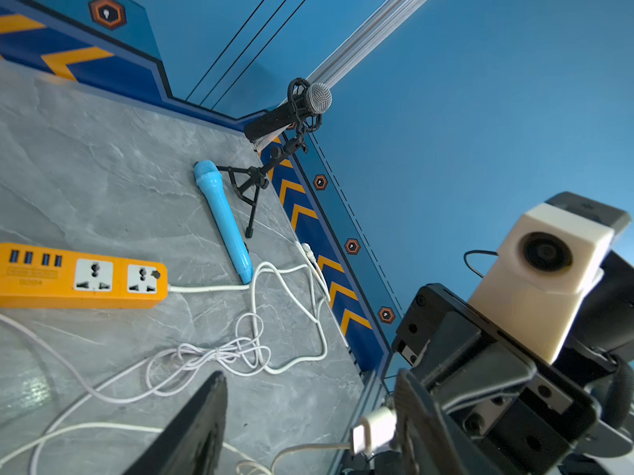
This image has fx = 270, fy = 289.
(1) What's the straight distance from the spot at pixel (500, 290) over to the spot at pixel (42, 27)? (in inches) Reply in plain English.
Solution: Straight-line distance, the spot at pixel (500, 290) to the spot at pixel (42, 27): 23.3 inches.
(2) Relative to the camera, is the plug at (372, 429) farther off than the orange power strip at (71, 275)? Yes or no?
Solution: No.
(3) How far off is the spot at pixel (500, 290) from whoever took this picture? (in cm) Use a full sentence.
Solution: From where the picture was taken, the spot at pixel (500, 290) is about 16.1 centimetres away.
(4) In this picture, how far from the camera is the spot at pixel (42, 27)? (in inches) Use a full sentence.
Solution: From where the picture was taken, the spot at pixel (42, 27) is about 13.7 inches away.
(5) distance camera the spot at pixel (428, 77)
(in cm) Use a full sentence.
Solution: The distance between the lens and the spot at pixel (428, 77) is 61.8 centimetres.
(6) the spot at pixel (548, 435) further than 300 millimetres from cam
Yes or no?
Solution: No.
